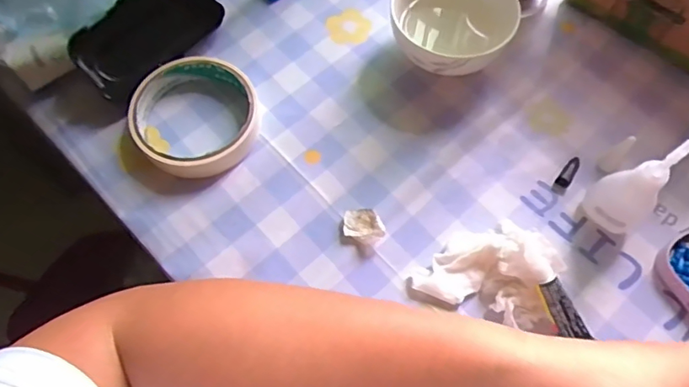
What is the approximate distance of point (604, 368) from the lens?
0.724 ft

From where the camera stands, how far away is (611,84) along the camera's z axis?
15.50 inches

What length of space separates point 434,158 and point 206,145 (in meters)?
0.16

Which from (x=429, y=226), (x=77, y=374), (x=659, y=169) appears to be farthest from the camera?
(x=429, y=226)

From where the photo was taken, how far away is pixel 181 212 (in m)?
0.34

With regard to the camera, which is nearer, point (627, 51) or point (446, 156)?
point (446, 156)

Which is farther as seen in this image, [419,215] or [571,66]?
[571,66]

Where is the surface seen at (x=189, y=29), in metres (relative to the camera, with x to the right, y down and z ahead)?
(-0.133, -0.142, 0.444)

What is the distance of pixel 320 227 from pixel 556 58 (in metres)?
0.23

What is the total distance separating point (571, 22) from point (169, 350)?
38.7cm

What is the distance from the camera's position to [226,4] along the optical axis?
1.376 feet

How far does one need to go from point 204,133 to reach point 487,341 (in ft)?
0.80

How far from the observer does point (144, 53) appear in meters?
0.41

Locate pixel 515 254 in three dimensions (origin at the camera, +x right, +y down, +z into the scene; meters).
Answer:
(0.102, 0.037, 0.309)

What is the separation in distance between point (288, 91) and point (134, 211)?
0.456 ft

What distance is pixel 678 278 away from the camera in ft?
1.06

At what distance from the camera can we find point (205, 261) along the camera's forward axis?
1.073 ft

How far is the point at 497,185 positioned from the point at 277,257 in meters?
0.16

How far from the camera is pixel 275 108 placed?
14.86 inches

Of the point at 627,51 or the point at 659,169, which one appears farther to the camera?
the point at 627,51

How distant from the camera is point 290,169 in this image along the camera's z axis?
358 mm

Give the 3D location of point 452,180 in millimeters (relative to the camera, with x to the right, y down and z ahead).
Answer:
(76, -9, 361)

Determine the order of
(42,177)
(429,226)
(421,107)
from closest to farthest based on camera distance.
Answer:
(42,177), (429,226), (421,107)
